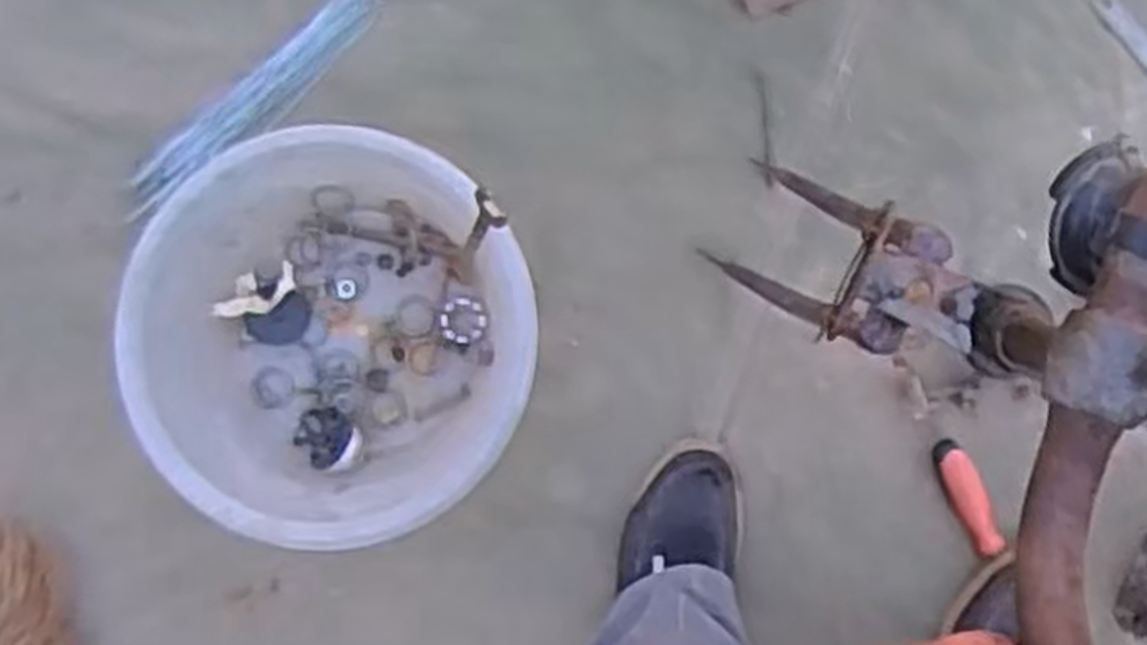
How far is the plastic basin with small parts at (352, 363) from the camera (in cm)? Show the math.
Edges: (325, 125), (325, 551)
True size: about 36.7 cm
Apparent size = 551 - 125 = 426 px
Focal length: about 1230 px
Depth = focal length * true size / apparent size = 1230 * 36.7 / 426 = 106.0 cm
